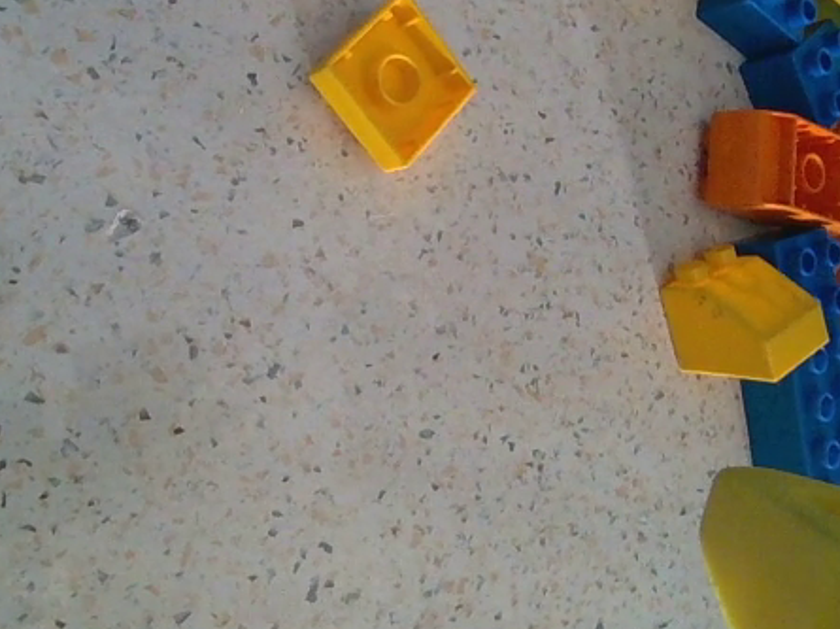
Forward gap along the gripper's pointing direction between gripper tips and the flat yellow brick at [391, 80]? 11 cm
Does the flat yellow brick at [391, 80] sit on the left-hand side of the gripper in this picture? no
